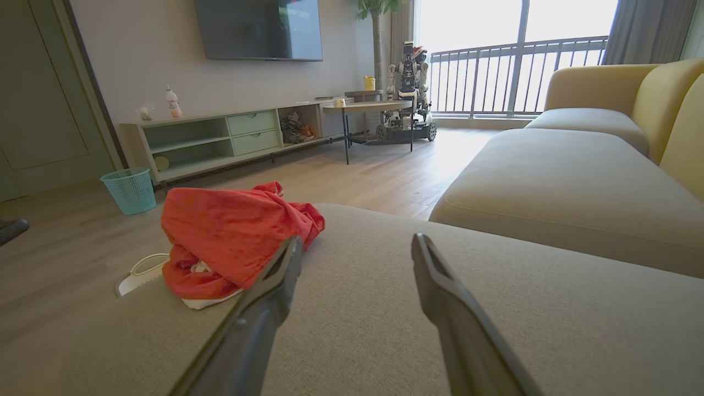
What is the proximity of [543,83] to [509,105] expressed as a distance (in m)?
0.36

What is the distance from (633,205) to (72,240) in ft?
6.96

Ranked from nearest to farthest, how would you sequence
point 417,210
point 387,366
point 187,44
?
1. point 387,366
2. point 417,210
3. point 187,44

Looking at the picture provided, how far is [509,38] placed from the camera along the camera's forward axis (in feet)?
9.08

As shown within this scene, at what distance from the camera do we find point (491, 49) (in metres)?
2.89

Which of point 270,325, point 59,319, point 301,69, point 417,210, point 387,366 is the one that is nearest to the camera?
point 270,325

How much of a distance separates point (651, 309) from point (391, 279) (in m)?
0.26

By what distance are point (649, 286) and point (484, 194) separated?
375mm

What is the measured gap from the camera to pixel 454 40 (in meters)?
3.09

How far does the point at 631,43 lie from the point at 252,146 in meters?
3.23

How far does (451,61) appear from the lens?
3194 millimetres

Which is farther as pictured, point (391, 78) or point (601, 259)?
point (391, 78)

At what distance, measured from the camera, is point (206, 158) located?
6.617 feet

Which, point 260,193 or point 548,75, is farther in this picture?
point 548,75

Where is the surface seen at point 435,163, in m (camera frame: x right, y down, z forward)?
(0.632, -0.250, 2.066)

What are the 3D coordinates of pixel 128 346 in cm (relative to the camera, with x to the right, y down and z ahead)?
(-24.7, 16.7, 29.0)

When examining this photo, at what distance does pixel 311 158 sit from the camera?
2531 mm

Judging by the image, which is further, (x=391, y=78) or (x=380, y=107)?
(x=391, y=78)

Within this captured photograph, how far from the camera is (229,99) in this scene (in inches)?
83.01

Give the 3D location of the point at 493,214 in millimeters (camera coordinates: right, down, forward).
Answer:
(314, 41, 606)

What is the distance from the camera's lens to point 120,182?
4.730 ft

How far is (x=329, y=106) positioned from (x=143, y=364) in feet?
7.22

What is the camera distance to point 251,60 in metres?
2.17
